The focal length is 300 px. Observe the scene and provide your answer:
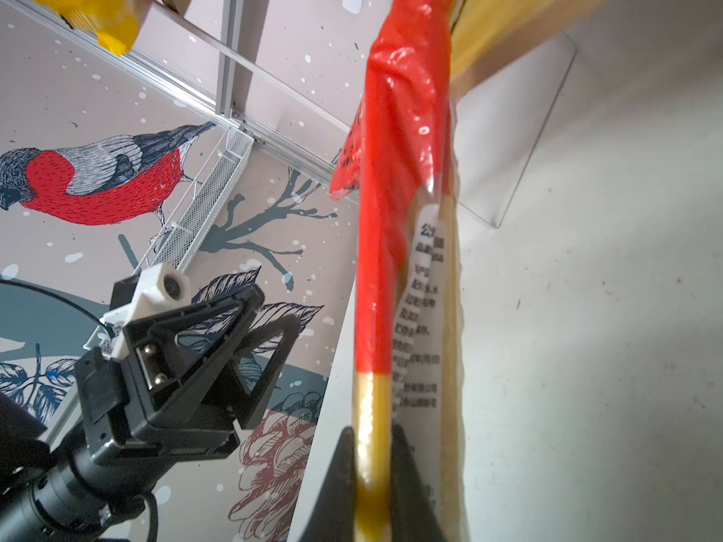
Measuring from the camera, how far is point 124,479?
7.08 inches

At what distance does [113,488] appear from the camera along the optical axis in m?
0.180

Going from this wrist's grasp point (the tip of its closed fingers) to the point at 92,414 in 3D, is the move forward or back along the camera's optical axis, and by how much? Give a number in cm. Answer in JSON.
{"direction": "forward", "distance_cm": 6.9}

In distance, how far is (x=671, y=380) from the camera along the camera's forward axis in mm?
154

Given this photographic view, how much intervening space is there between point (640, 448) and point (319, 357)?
58.1 centimetres

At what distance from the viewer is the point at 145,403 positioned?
16.1 centimetres

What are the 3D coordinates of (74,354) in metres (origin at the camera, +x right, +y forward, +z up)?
(-0.462, 0.509, -0.126)

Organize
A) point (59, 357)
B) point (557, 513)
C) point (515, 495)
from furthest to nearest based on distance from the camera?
point (59, 357) > point (515, 495) > point (557, 513)

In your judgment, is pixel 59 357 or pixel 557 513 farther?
pixel 59 357

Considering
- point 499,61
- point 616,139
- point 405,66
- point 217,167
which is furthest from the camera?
point 217,167

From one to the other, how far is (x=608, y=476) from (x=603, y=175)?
198mm

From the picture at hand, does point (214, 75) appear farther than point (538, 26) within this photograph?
Yes

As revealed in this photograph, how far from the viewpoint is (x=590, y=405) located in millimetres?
184

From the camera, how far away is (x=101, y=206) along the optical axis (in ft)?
1.932

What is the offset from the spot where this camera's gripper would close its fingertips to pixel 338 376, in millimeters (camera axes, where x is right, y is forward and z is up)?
(-44, 471, -134)

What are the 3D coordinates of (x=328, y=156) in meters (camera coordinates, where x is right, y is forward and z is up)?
(-0.085, 0.794, 0.280)

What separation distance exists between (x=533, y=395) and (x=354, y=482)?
0.198 meters

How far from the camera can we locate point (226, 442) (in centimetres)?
22.4

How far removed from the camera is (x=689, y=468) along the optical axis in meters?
0.138

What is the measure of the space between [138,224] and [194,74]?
34.0cm

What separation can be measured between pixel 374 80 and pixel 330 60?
0.611 m

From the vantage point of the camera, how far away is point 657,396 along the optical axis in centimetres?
15.7

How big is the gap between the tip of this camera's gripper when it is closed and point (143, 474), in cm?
16.8

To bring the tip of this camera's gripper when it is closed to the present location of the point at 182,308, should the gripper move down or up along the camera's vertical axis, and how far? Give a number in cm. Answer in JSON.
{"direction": "up", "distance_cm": 2.7}

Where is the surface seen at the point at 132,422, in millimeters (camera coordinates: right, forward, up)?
(-115, 159, -72)

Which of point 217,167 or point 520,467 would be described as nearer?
point 520,467
